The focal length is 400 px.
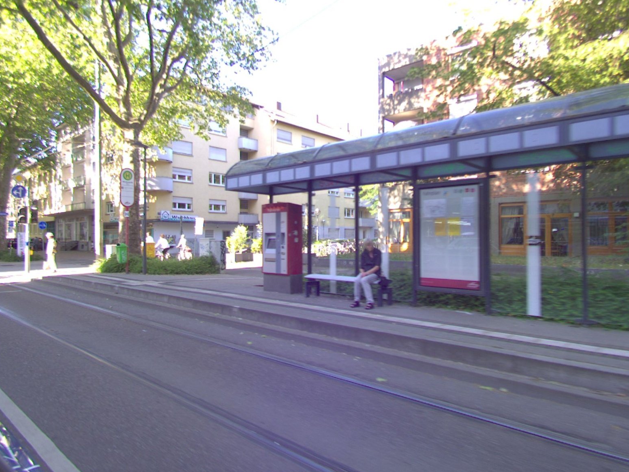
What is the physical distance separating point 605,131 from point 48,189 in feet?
224

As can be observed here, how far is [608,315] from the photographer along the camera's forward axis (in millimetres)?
5673

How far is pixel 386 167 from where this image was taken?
607 cm

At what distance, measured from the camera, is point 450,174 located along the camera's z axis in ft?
22.4

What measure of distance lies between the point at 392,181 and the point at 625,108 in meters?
3.85

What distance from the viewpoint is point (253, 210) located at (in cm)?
4649

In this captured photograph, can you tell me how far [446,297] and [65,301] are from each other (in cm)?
967

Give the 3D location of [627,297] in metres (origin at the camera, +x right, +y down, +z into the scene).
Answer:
(4.70, 0.90, 6.01)

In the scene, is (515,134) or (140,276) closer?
(515,134)

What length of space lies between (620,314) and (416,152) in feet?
11.9

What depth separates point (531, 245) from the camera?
234 inches

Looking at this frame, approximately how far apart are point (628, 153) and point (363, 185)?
13.7 feet

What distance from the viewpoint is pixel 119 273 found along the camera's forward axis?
15547 mm

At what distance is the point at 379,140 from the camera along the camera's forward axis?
642 centimetres

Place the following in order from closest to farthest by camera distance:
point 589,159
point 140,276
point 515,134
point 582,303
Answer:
point 515,134 < point 589,159 < point 582,303 < point 140,276

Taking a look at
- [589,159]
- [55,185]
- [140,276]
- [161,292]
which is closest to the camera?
[589,159]

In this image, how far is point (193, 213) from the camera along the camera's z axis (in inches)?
1604

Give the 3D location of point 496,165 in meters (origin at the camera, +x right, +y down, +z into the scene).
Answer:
(2.87, -1.09, 6.34)

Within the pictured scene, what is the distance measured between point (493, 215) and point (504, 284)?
133cm

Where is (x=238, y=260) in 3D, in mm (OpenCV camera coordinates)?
(-4637, 1424, 24691)

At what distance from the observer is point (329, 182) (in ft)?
24.5

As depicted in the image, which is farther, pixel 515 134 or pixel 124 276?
pixel 124 276
